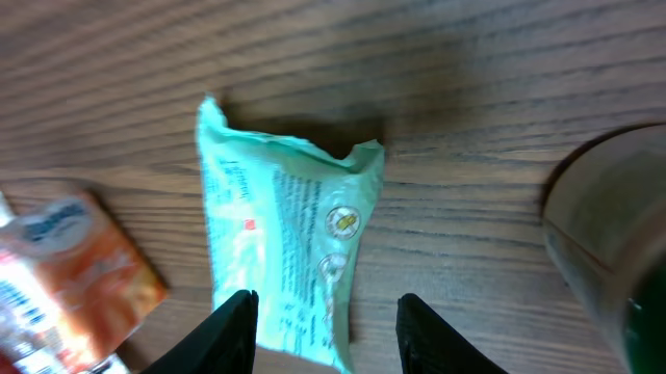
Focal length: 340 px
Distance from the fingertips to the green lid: 3 in.
